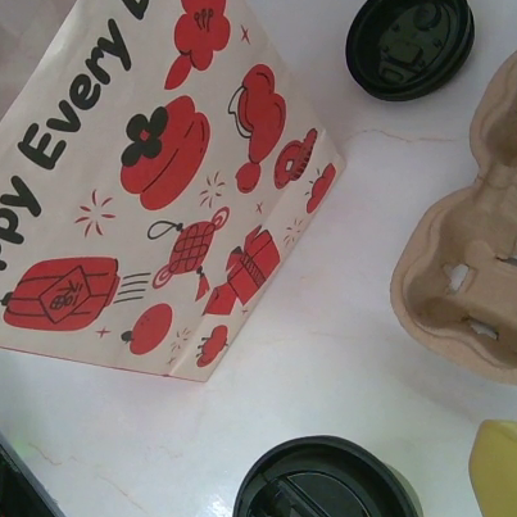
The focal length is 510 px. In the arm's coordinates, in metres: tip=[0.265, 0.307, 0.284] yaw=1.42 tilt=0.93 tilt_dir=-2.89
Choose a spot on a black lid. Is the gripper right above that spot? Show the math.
Black lid: at (322, 508)
Where the gripper would land: (422, 455)
Offset right in the image ≈ -0.029 m
Offset up in the image ≈ -0.023 m
Image right, in the arm's axes = (cos(yaw), sin(yaw)) = (cos(1.42), sin(1.42)) = (0.150, 0.989)
Image up, in the arm's axes = (-sin(yaw), cos(yaw)) = (-0.989, 0.150)
Move = offset right × image right + offset up × image up = -0.029 × (0.150, 0.989) + (-0.023) × (-0.989, 0.150) = (0.018, -0.032) m
New position = tip + move = (0.265, 0.307) + (0.018, -0.032) = (0.283, 0.275) m
Distance to move = √(0.018² + (-0.032)²) = 0.037 m
Lined up (within 0.02 m)? 0.037 ≥ 0.02, so no
